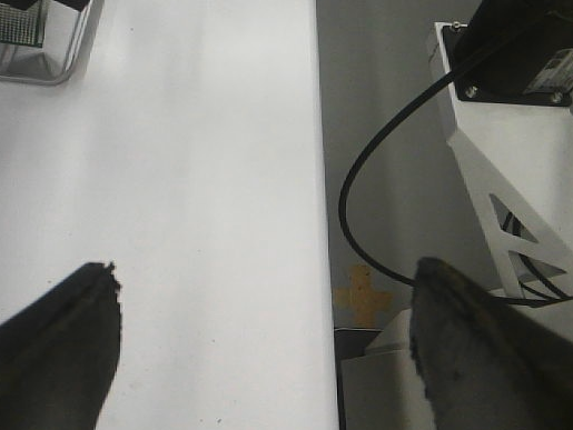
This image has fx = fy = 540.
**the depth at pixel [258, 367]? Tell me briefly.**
The depth of pixel [258, 367] is 314 mm.

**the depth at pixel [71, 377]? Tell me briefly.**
The depth of pixel [71, 377] is 90 mm.

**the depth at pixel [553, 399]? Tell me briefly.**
The depth of pixel [553, 399] is 70 mm.

